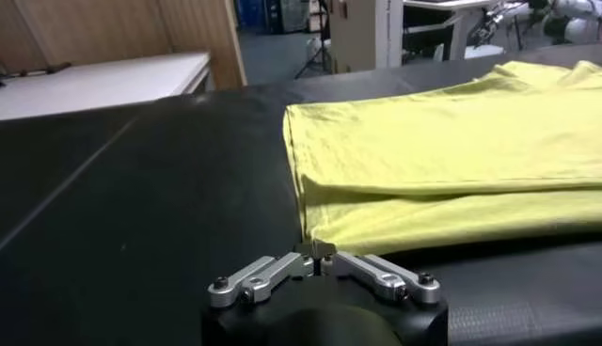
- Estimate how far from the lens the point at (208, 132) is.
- approx. 49.4 cm
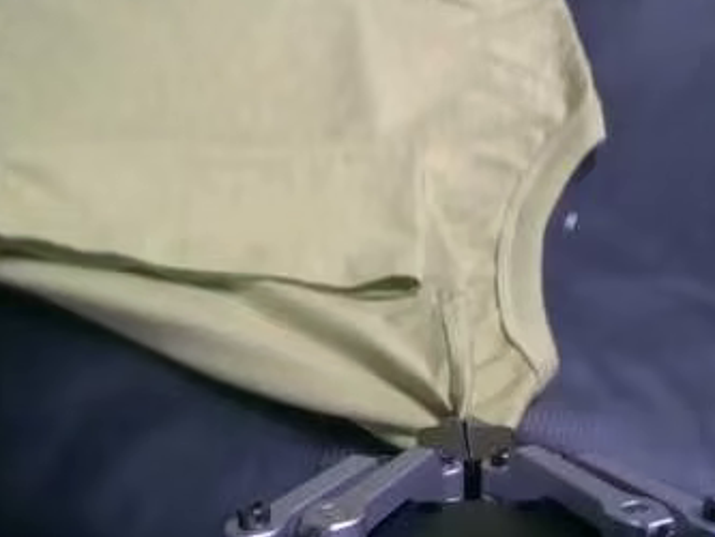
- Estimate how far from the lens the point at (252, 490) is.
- approx. 24.2 cm
